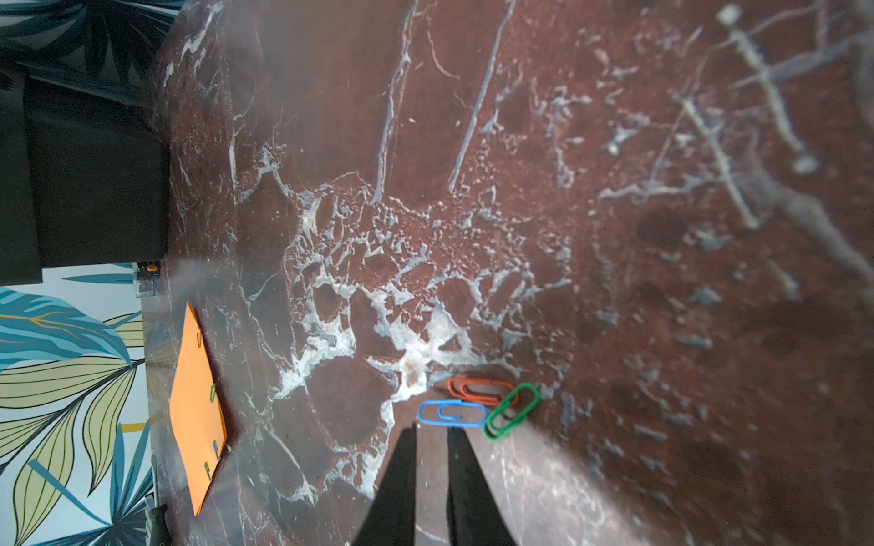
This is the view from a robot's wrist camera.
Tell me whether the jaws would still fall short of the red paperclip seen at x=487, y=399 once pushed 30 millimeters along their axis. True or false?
false
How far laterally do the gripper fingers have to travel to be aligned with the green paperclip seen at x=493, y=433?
right 22 millimeters
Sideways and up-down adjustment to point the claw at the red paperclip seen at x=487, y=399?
right 20 millimeters and up 0 millimeters
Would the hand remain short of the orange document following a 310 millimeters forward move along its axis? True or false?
false
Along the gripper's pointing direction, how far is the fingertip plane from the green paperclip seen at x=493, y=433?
11 millimeters
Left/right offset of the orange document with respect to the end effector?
left 265 millimeters
